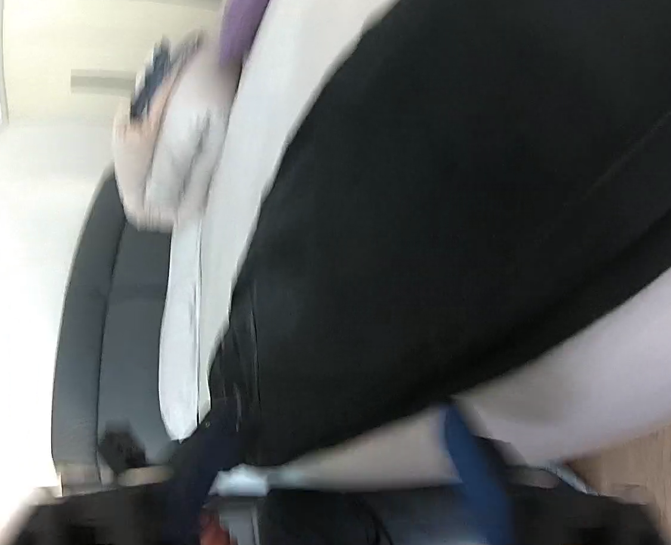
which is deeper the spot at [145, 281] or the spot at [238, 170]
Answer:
The spot at [145, 281].
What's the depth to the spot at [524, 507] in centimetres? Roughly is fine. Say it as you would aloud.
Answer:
Six centimetres.
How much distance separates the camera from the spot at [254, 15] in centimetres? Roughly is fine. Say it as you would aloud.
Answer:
Eighty-seven centimetres.
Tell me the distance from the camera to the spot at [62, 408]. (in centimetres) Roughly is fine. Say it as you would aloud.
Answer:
One hundred fifteen centimetres.
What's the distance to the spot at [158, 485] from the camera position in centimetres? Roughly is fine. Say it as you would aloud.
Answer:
Seven centimetres.
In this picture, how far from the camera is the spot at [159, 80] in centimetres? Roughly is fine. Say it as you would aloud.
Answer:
One hundred ten centimetres.
